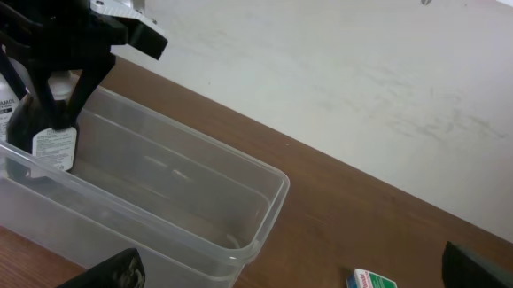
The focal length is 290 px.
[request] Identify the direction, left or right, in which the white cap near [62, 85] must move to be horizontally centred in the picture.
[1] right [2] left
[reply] 1
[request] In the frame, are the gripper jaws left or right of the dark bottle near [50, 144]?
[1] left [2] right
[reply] 2
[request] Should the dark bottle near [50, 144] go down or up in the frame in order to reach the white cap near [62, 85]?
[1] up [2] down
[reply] 1
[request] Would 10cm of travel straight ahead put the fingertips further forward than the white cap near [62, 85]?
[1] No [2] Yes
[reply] 1
